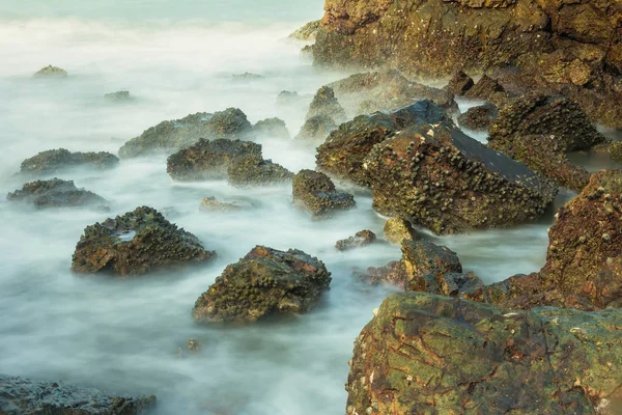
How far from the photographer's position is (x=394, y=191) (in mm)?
8031

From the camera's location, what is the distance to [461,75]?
43.3 ft

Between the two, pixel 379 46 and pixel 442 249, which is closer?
pixel 442 249

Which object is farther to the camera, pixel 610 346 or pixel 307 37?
pixel 307 37

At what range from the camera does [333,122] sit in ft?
39.5

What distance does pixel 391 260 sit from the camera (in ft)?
23.7

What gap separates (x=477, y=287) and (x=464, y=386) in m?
2.47

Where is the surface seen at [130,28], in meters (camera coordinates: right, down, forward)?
(-6.41, -6.34, 26.11)

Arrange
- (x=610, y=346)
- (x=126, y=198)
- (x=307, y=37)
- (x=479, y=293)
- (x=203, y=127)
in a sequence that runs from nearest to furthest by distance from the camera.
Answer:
(x=610, y=346)
(x=479, y=293)
(x=126, y=198)
(x=203, y=127)
(x=307, y=37)

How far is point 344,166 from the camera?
9.62 m

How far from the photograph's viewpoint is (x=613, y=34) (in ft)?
44.3

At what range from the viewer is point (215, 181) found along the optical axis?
1040 cm

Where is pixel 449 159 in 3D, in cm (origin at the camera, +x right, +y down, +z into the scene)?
(142, -49, 756)

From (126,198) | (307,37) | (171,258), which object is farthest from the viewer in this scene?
(307,37)

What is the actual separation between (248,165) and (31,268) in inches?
133

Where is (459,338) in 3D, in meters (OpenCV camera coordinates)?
(0.71, 0.62, 3.50)

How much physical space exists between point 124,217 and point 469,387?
4.78 m

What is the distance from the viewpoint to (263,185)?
985 centimetres

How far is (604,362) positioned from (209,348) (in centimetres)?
313

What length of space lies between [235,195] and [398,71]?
19.9 feet

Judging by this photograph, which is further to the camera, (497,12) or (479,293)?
(497,12)

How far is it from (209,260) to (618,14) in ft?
31.9

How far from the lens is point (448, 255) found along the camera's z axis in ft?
20.6
